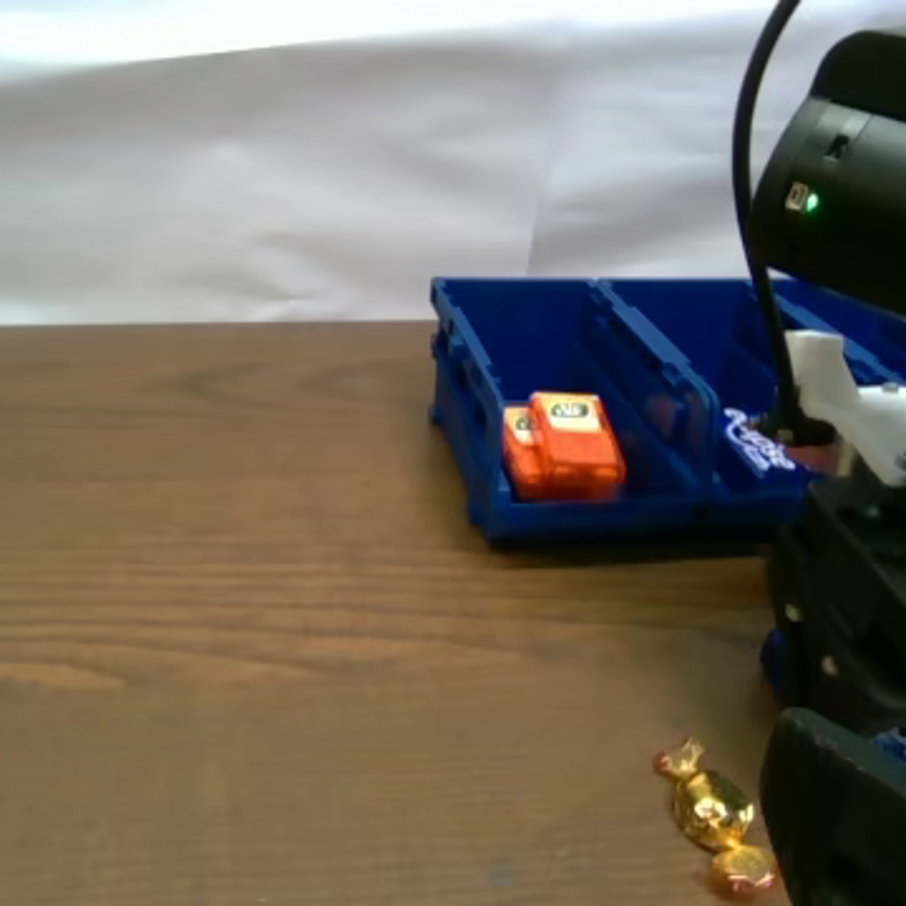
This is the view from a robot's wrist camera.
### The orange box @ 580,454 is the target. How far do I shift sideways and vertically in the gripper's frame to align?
8.9 cm to the right; 9.7 cm down

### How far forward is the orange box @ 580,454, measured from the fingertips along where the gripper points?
28.0 cm

